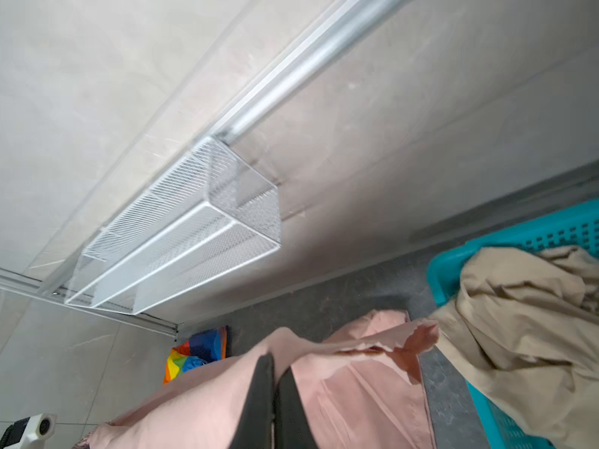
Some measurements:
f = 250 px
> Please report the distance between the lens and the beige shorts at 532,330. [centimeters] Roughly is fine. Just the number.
34
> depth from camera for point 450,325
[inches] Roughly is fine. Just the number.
13
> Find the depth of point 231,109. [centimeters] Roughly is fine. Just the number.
30
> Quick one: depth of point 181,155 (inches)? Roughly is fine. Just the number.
14
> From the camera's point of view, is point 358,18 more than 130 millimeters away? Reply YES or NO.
YES
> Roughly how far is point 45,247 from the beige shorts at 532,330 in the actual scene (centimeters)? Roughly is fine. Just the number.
88
